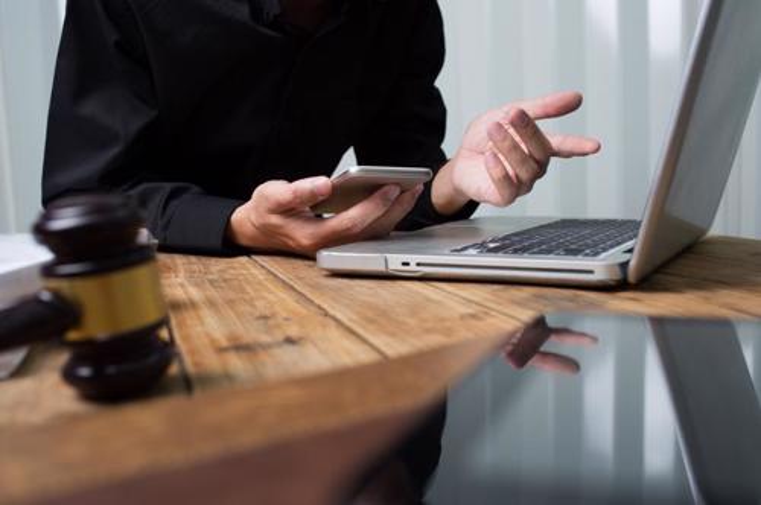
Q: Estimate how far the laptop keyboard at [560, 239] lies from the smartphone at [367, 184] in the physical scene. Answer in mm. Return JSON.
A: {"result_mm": 157}
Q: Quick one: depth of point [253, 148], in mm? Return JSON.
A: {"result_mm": 1244}
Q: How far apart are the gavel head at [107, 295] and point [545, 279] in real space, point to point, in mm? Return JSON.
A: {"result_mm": 335}
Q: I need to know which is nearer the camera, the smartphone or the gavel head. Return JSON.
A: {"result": "gavel head"}
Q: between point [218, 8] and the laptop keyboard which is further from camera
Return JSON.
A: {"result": "point [218, 8]"}
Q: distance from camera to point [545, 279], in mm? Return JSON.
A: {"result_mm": 830}
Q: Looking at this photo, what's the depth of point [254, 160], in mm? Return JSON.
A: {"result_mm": 1256}
